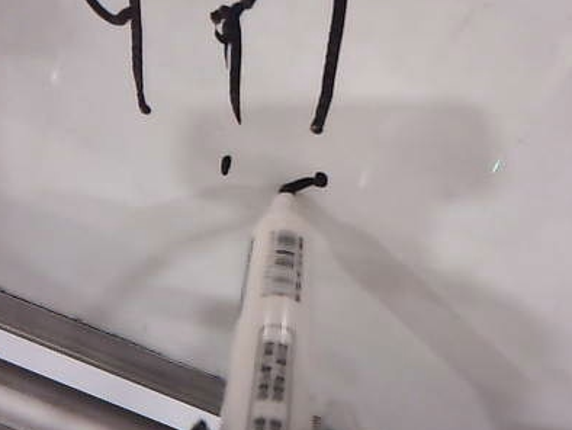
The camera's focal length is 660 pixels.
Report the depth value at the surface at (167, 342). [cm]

That's 22.6 cm.

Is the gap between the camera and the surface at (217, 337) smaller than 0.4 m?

yes

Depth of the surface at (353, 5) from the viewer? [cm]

Somewhere near 14.4 cm.

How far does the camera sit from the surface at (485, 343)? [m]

It's roughly 0.186 m from the lens.

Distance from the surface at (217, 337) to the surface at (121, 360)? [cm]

I get 4.0 cm.

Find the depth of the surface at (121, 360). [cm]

That's 23.4 cm.

